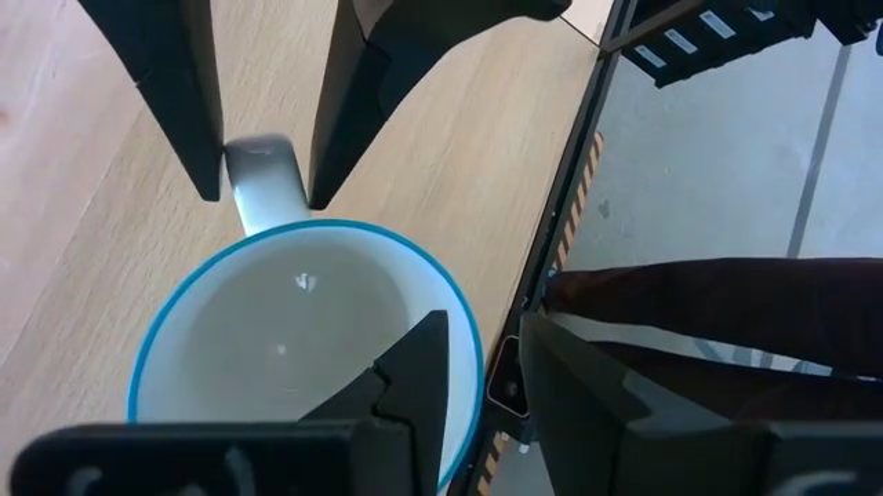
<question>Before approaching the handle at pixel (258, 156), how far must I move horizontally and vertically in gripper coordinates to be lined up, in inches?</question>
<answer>2.3 inches to the left, 1.5 inches up</answer>
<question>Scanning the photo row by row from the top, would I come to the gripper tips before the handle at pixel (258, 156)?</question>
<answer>no</answer>
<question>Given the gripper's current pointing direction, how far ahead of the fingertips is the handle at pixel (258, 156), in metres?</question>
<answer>0.020 metres</answer>
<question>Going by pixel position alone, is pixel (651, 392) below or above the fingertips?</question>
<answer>below</answer>
